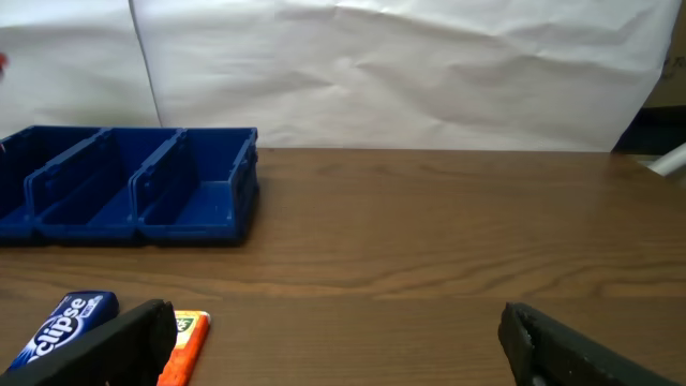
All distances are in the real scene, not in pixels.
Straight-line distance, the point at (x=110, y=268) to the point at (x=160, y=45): 34.9cm.
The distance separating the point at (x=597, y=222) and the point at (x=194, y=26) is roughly 61.0cm.
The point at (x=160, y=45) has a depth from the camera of 52.4cm.
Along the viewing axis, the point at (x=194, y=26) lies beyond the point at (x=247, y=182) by 10.1cm.
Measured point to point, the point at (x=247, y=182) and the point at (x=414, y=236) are 20.4cm apart.
